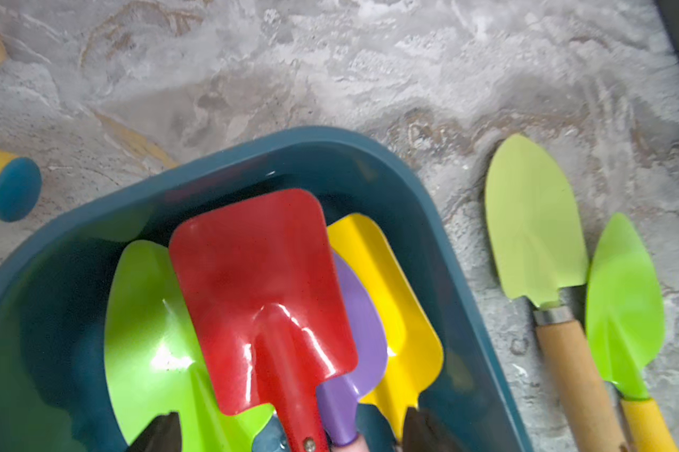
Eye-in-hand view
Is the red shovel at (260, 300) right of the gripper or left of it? Left.
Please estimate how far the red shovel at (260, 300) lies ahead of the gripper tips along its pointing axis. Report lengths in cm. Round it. Approximately 6 centimeters.
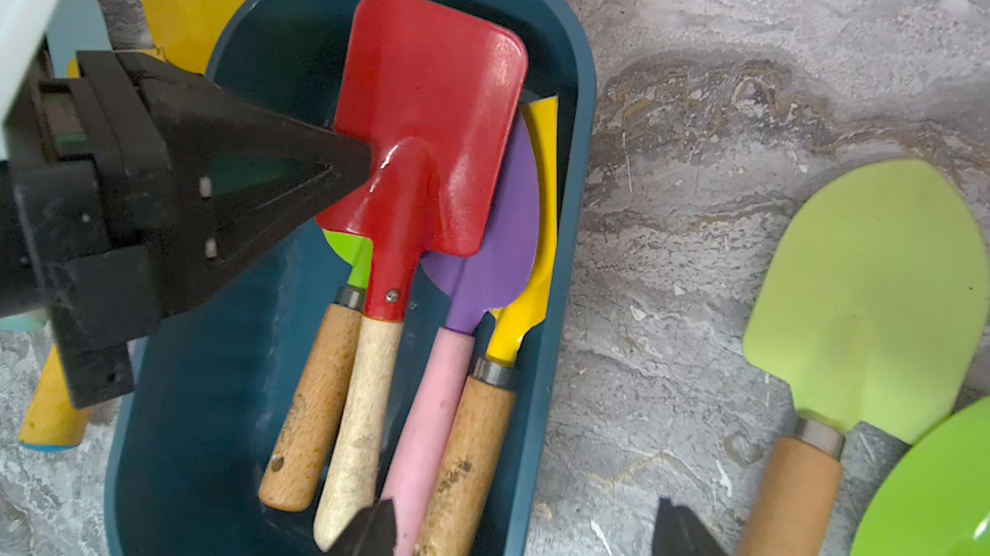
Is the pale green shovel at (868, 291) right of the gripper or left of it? Right.
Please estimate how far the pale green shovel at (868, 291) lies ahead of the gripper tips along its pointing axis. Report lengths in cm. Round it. Approximately 11 centimeters.
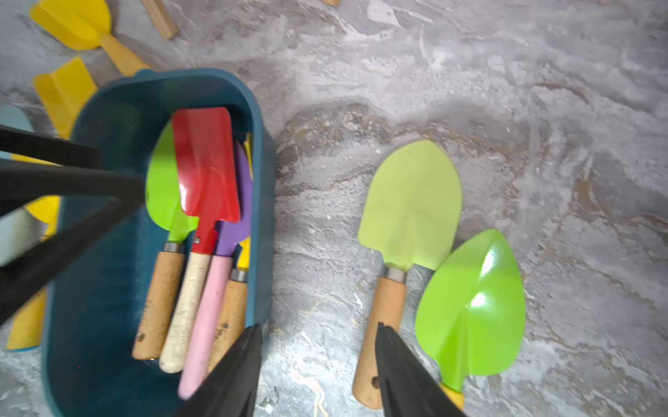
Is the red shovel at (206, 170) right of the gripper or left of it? Left.
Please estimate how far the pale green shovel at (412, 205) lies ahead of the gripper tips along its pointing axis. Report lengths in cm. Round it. Approximately 11 centimeters.
